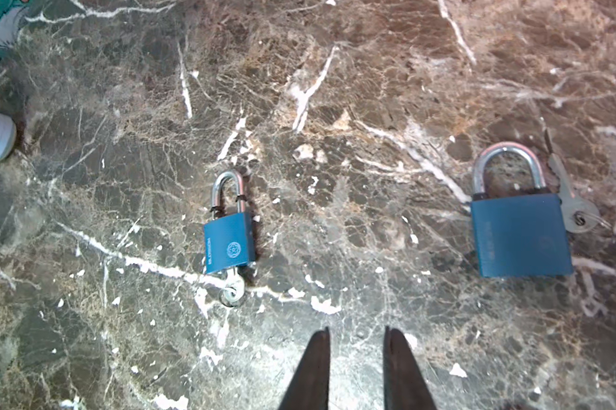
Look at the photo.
With respect to the gripper, is the key located at (572,195) located on the left or on the right? Right.
Estimate how much forward motion is left before the fingertips come level with the key located at (572,195). Roughly 0.087 m.
Which way is the blue padlock located at (520,236) from the gripper, left or right? Right.
how far till the fingertips are even with the blue padlock located at (520,236) Roughly 0.069 m.
